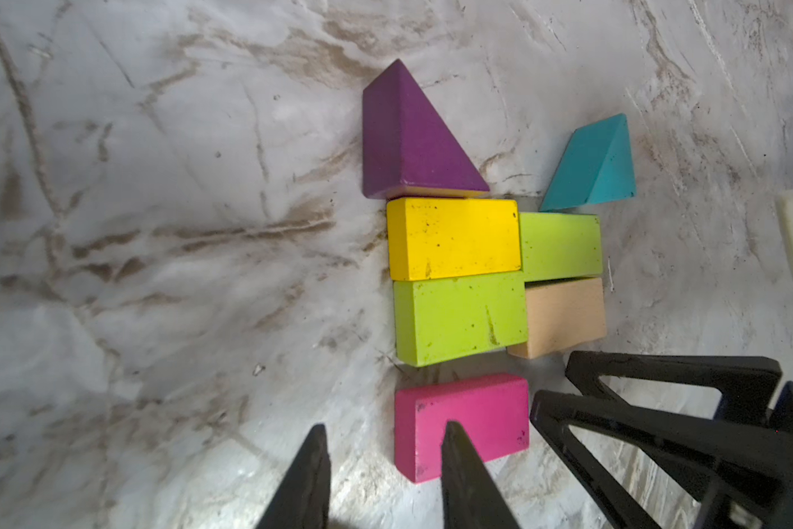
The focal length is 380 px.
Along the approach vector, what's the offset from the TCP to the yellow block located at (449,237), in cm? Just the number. 7
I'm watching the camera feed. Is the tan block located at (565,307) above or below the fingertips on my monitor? Above.
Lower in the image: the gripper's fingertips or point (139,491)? Point (139,491).
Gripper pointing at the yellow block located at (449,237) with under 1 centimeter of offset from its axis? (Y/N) N.
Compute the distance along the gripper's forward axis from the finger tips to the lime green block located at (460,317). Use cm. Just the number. 6
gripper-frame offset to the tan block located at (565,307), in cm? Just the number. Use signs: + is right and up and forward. +9, -3, +9
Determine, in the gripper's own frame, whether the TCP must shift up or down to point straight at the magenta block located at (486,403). down
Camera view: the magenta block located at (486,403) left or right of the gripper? right
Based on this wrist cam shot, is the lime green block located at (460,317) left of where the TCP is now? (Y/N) N.
